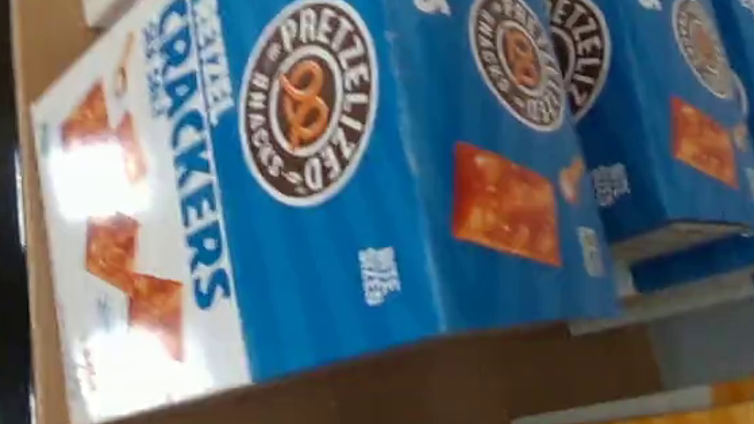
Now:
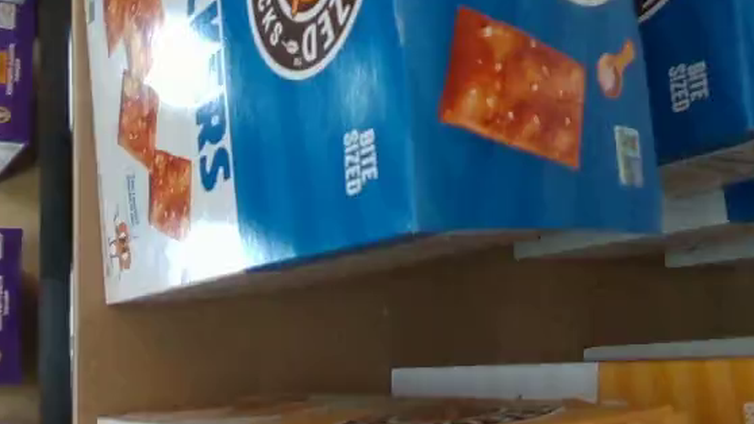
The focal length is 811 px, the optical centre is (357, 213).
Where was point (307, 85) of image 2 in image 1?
[314, 210]
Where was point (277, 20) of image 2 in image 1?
[276, 154]
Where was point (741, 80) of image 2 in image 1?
[654, 179]
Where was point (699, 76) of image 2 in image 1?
[619, 176]
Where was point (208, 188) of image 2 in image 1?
[204, 307]
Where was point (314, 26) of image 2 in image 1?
[317, 159]
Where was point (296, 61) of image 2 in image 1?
[299, 189]
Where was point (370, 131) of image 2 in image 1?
[389, 249]
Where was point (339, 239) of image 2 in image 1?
[364, 345]
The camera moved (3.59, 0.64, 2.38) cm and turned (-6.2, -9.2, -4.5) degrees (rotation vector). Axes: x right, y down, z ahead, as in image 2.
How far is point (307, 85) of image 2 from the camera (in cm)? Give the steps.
Same point in image 1: (314, 210)
Lens distortion: small
Without the rotation = (314, 210) rotated by (6.2, 9.2, 4.5) degrees = (449, 123)
Shift in x = 449 − 307 = 142 px
Pixels from centre = 449 − 357 = 92 px
Depth = (focal length × move right − pixels from centre × move ahead) ÷ shift = (811 × 3.59 − 92 × 2.38) ÷ 142 = (2911.49 − 218.96) ÷ 142 = 2692.53 ÷ 142 = 19.0 cm
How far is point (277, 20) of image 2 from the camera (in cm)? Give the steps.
Same point in image 1: (276, 154)
Lens distortion: small
Without the rotation = (276, 154) rotated by (6.2, 9.2, 4.5) degrees = (415, 64)
Shift in x = 415 − 277 = 138 px
Pixels from centre = 415 − 357 = 58 px
Depth = (focal length × move right − pixels from centre × move ahead) ÷ shift = (811 × 3.59 − 58 × 2.38) ÷ 138 = (2911.49 − 138.04) ÷ 138 = 2773.45 ÷ 138 = 20.1 cm
